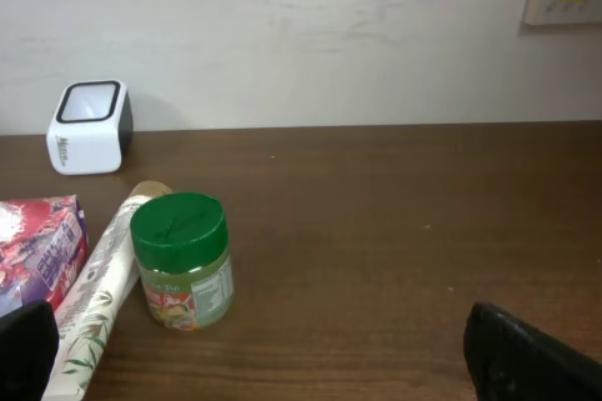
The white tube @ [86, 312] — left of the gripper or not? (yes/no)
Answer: Yes
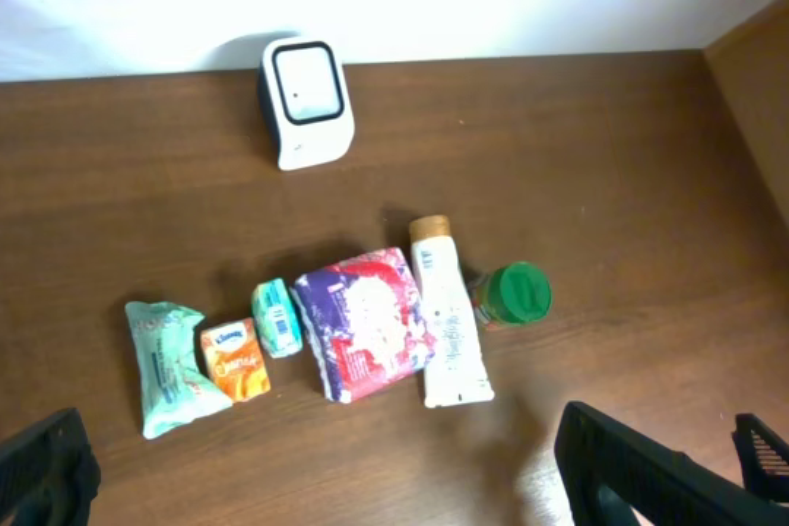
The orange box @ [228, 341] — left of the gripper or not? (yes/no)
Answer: Yes
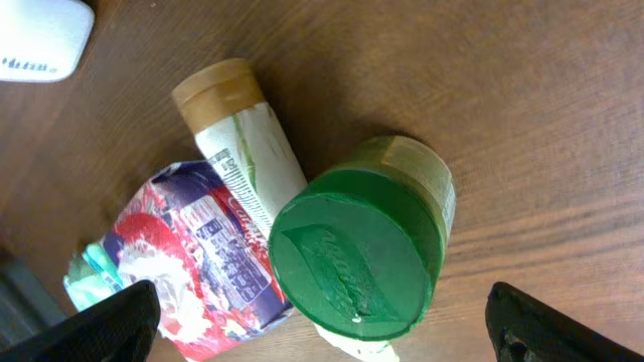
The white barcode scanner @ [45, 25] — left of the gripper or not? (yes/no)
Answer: Yes
